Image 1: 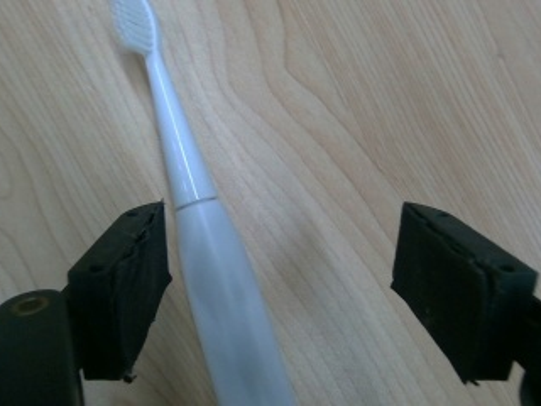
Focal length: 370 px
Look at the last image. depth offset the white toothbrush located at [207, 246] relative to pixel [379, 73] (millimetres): -32
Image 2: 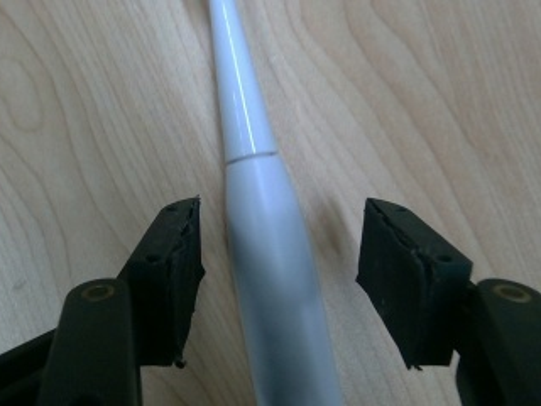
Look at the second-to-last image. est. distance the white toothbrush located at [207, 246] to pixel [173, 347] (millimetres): 40
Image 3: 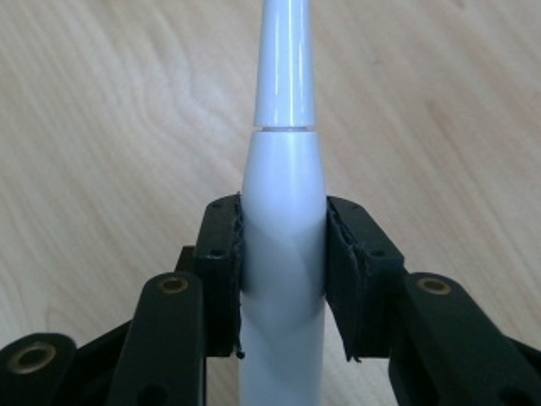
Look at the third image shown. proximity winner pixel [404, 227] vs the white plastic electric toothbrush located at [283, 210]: white plastic electric toothbrush located at [283, 210]
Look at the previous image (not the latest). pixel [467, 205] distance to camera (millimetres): 131
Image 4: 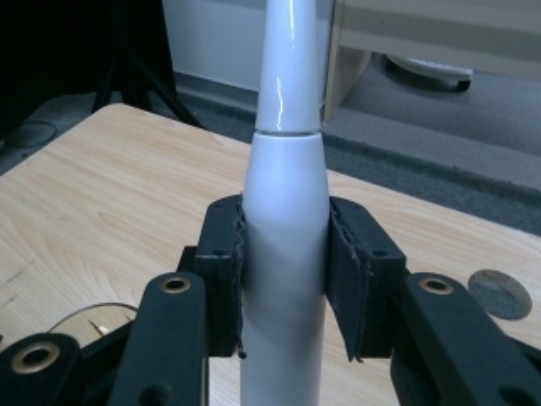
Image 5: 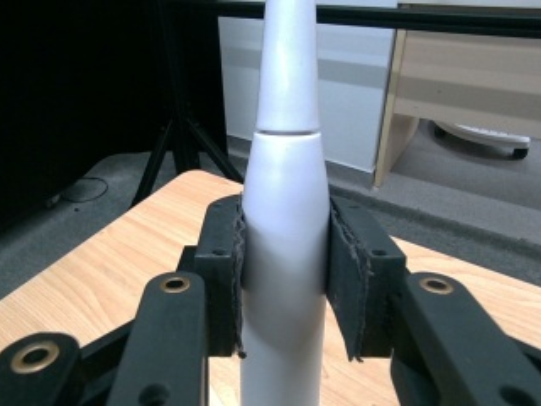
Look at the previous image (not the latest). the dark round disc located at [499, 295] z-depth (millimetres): 339
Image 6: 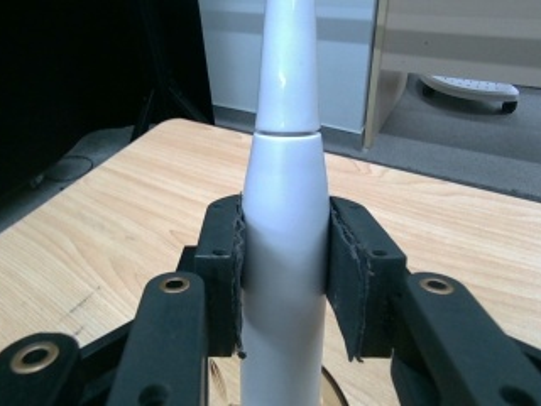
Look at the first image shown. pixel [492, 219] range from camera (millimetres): 165
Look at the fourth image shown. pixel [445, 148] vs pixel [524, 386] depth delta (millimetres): 1339
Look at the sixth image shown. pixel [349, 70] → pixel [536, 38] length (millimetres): 526
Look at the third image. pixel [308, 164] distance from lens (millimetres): 87
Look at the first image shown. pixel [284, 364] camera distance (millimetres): 140
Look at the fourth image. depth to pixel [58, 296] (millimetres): 327
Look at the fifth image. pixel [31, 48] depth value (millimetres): 1135
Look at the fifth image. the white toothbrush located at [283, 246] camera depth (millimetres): 88
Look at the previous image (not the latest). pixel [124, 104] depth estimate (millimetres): 1507
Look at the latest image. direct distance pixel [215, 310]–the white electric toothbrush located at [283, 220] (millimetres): 26
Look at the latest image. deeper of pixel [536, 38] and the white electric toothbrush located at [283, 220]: pixel [536, 38]
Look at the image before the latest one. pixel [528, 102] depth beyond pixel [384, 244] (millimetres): 1021
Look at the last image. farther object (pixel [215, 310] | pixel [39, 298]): pixel [39, 298]
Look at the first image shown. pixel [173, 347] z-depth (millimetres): 133
